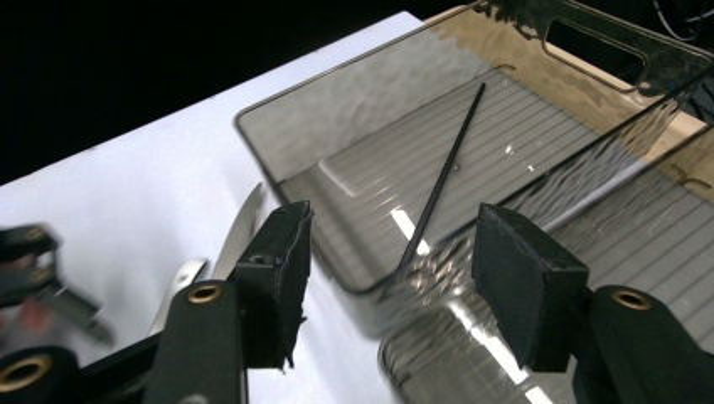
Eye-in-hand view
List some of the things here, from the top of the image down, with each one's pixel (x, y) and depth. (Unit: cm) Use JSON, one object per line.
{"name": "clear plastic tray", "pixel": [366, 140], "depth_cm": 31.5}
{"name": "thin black stick", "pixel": [448, 164], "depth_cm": 28.5}
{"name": "silver knife", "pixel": [245, 226], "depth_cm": 27.5}
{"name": "clear plastic tray", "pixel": [652, 233], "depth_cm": 23.3}

